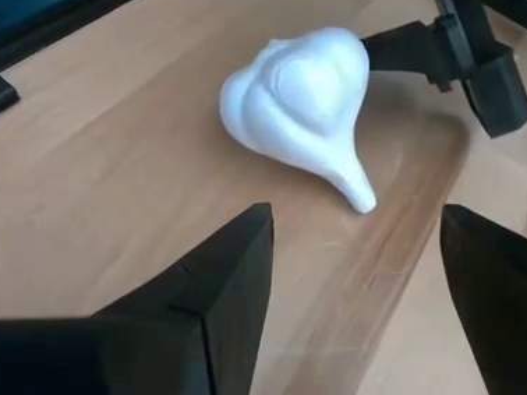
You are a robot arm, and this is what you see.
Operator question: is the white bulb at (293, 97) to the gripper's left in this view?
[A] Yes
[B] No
A

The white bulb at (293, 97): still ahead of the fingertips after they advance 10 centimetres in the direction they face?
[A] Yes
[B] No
B

